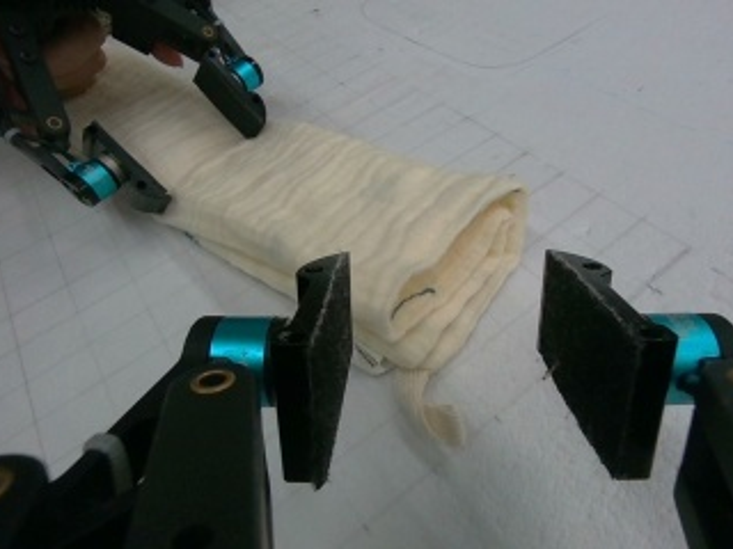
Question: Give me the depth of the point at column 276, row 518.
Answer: 14.0 centimetres

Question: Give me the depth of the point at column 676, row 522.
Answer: 11.9 centimetres

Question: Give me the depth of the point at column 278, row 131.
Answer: 23.6 centimetres

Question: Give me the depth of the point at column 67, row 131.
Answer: 20.6 centimetres

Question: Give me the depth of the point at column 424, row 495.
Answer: 13.6 centimetres

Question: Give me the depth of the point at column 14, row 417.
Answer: 17.9 centimetres

